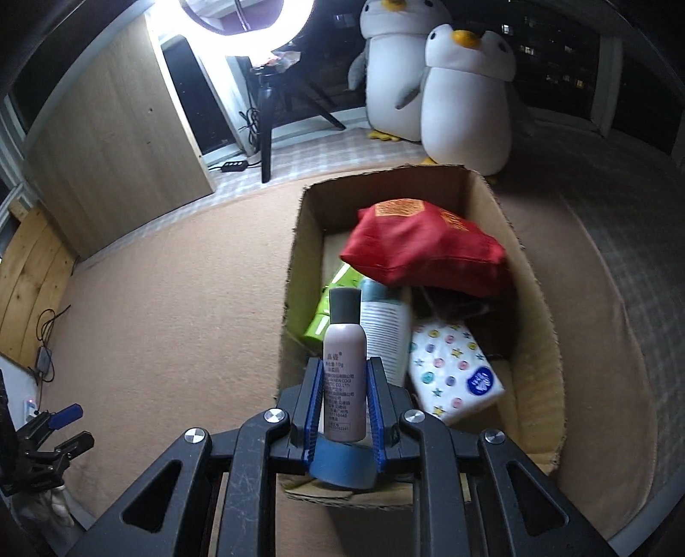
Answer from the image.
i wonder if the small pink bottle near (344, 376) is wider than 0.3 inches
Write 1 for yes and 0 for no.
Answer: 1
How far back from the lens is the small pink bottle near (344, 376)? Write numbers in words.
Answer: Four inches.
